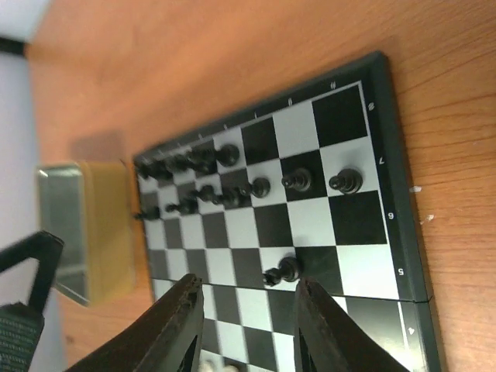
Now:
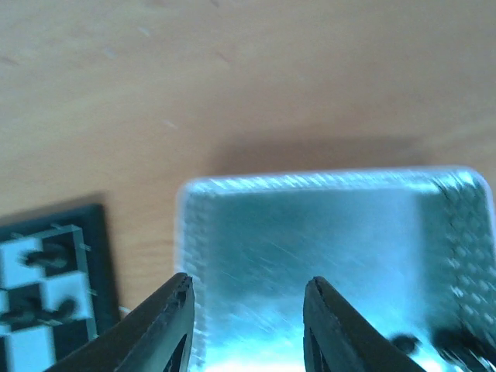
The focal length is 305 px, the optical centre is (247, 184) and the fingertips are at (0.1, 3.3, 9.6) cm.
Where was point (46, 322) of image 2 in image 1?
[324, 192]
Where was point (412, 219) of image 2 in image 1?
out of view
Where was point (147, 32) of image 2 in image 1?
out of view
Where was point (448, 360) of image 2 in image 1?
out of view
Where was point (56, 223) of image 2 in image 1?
[333, 80]
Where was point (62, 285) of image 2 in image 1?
[340, 152]
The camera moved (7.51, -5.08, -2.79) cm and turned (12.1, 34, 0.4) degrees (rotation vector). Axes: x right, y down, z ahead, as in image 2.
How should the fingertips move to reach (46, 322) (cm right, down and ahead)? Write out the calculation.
Match in image 1: (324, 192)
Lens distortion: small
Without the rotation = (324, 192) rotated by (-12.1, -34, -0.4) degrees = (136, 261)
Parallax in x = 136 − 46 = 90 px
Pixels from centre = 136 − 247 = -111 px
Depth = (focal length × move right − pixels from centre × move ahead) / parallax = (305 × 7.51 − (-111) × (-2.79)) / 90 = (2290.55 − 309.69) / 90 = 1980.86 / 90 = 22.0 cm
Right of the camera ≈ -14.8 cm
Down from the camera ≈ 10.1 cm
Offset = (right, down, depth) − fingertips = (-14.8, 10.1, 22.0) − (0.1, 3.3, 9.6) = (-14.9, 6.8, 12.4) cm
If I closed now, would that point be between the fingertips? no
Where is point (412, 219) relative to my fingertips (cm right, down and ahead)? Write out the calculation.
Match in image 1: out of view, so can't triangulate
Depth ≈ 20.5 cm
Right of the camera = (x − centre x) × depth / focal length = (412 − 247) × 20.5 / 305 = 11.1 cm
Down from the camera = (y − centre y) × depth / focal length = (219 − 184) × 20.5 / 305 = 2.4 cm
Offset = (right, down, depth) − fingertips = (11.1, 2.4, 20.5) − (0.1, 3.3, 9.6) = (11.0, -0.9, 10.9) cm
If I closed now, would that point be between the fingertips? no
